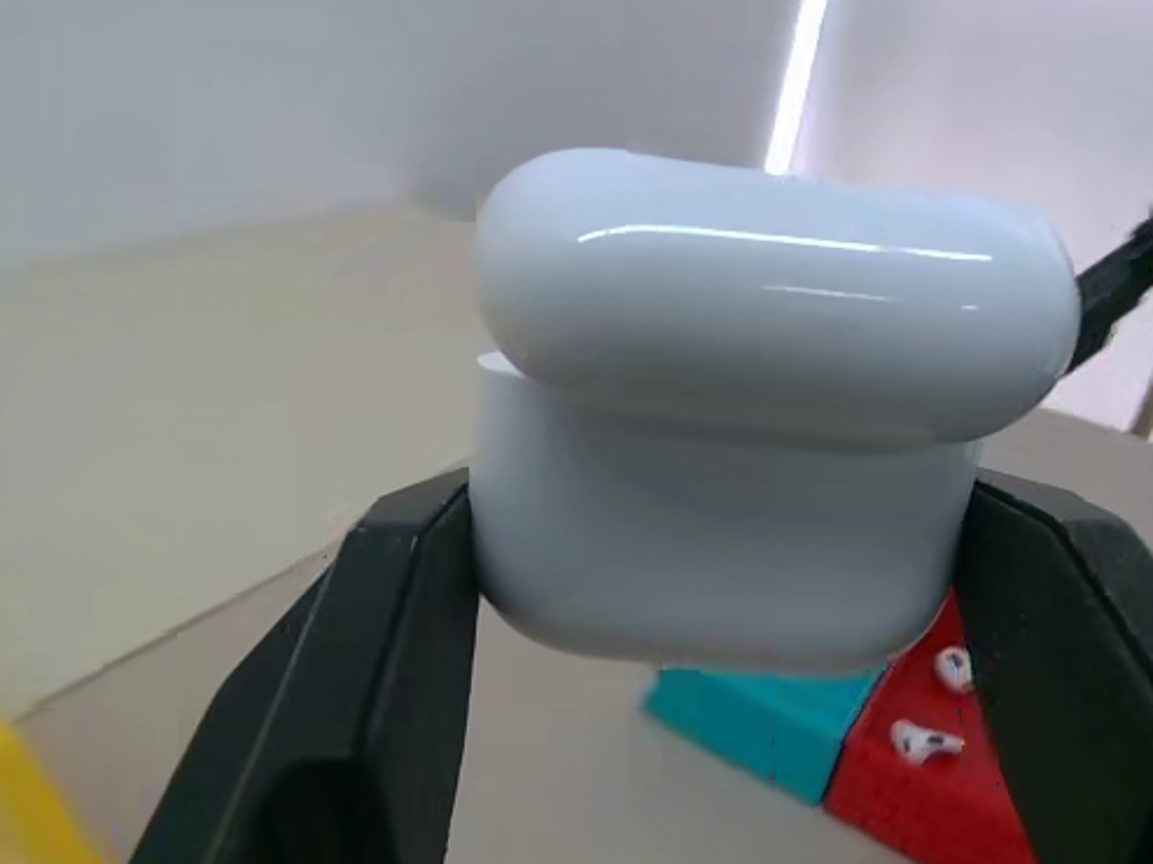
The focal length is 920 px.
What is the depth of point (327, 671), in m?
0.064
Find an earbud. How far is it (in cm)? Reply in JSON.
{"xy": [913, 739], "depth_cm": 28.6}
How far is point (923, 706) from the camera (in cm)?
30.7
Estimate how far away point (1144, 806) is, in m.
0.063
